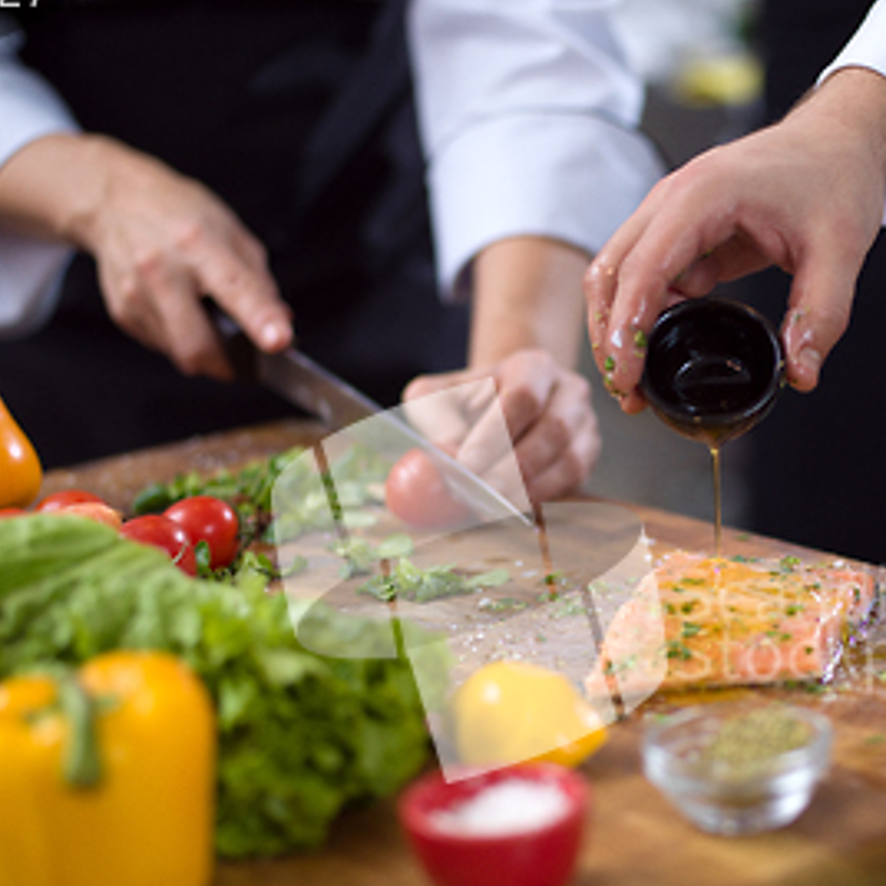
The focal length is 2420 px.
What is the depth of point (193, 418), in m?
1.456
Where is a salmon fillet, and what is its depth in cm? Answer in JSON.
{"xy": [732, 623], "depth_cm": 101.1}
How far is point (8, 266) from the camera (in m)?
1.400
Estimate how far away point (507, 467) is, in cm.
120.4
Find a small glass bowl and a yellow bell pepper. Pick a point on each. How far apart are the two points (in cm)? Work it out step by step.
Small glass bowl: at (735, 788), depth: about 81.6 cm
Yellow bell pepper: at (87, 795), depth: about 75.8 cm
Gap in the image plane: about 20.4 cm
Depth gap = 81.6 - 75.8 = 5.8 cm
Straight-line distance = sqrt(gap in the image plane^2 + depth gap^2) = sqrt(20.4^2 + 5.8^2) = 21.2 cm
